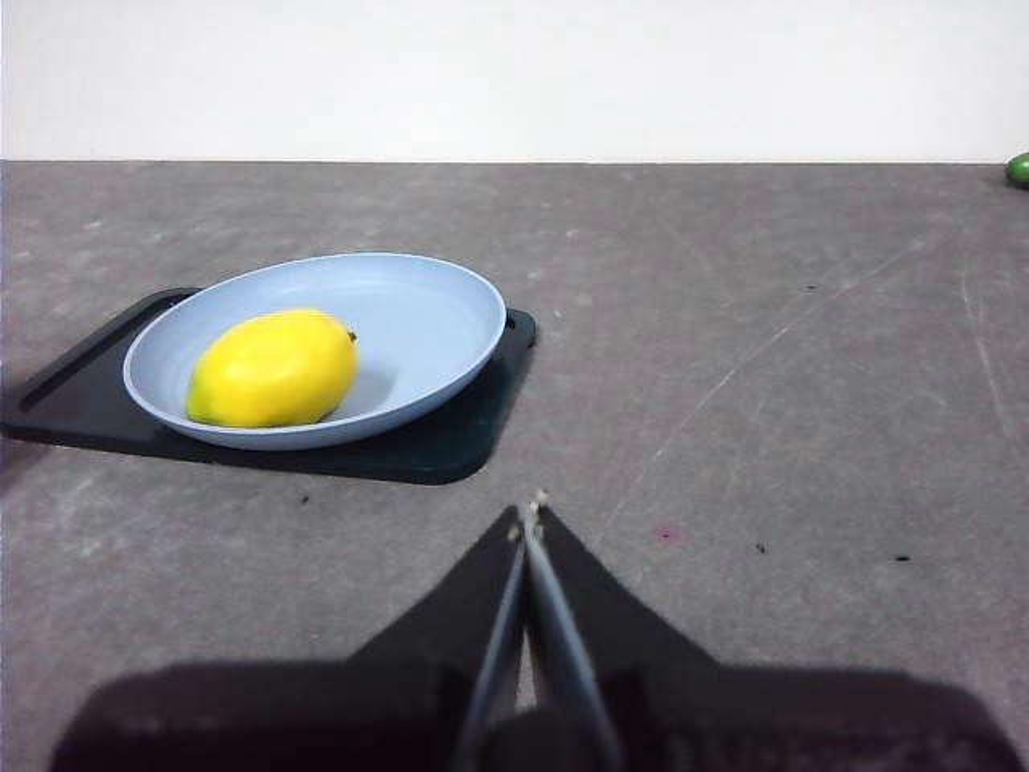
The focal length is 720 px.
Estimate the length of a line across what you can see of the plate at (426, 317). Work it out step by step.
True span ≈ 19.1 cm
Opposite edges: (127, 390), (505, 314)
Span in pixels = √((505 − 127)² + (390 − 314)²) = 386 px
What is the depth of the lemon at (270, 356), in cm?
35.0
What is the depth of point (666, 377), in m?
0.401
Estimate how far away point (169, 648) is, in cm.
26.4
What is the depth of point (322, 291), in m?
0.469
